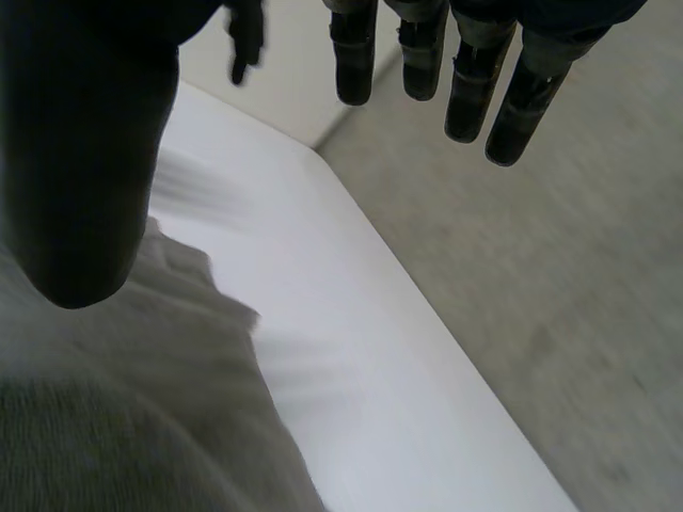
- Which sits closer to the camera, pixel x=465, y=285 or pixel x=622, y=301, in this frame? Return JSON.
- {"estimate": "pixel x=622, y=301"}
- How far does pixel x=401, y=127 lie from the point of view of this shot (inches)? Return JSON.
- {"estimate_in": 32.7}
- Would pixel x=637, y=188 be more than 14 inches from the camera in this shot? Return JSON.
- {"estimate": true}
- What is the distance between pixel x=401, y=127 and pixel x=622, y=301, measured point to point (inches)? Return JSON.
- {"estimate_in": 19.1}
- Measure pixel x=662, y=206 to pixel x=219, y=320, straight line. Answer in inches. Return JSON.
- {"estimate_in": 23.0}
